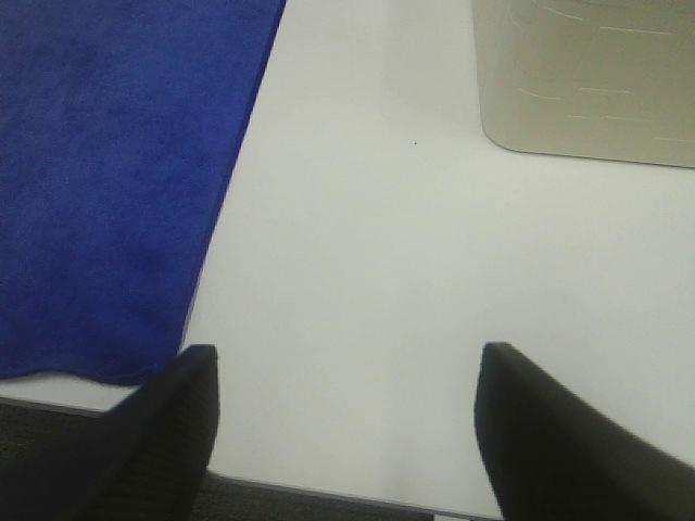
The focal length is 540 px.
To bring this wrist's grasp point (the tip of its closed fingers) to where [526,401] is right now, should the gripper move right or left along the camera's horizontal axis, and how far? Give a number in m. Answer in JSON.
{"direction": "right", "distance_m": 0.031}

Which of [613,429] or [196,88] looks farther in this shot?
[196,88]

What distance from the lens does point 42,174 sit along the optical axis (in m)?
0.412

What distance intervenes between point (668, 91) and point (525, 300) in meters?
0.162

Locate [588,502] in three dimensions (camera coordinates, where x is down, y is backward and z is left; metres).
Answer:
(0.035, -0.073, -0.032)

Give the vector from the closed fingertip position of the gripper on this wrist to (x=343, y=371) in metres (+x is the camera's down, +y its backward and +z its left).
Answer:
(0.048, -0.208, 0.003)

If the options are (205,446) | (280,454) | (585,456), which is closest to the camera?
(585,456)

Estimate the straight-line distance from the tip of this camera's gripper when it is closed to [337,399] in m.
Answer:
0.210

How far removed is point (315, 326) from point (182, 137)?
19.7cm

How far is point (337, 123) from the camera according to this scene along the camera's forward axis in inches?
17.17

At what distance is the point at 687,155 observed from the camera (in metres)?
0.399

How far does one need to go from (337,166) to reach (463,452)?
217mm

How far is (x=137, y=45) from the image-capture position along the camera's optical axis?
497 mm

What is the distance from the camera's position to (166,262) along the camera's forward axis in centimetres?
37.1

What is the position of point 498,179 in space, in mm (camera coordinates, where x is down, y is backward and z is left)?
(-46, -406, -113)

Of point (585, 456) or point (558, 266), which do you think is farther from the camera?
point (558, 266)

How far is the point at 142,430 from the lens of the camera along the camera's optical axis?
82mm

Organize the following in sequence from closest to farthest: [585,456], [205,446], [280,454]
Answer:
1. [585,456]
2. [205,446]
3. [280,454]

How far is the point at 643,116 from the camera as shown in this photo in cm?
37.2

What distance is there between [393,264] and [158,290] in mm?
157

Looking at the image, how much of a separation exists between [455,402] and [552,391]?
0.236 metres

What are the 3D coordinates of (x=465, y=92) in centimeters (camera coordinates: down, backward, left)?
(-12.4, -45.6, -9.8)

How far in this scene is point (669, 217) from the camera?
39.0 centimetres

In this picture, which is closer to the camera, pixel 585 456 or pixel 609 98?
pixel 585 456

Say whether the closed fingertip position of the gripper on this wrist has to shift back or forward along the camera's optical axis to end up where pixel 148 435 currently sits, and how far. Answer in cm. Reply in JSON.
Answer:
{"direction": "back", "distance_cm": 3.9}

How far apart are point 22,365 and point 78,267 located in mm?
69

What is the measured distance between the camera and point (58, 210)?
0.394m
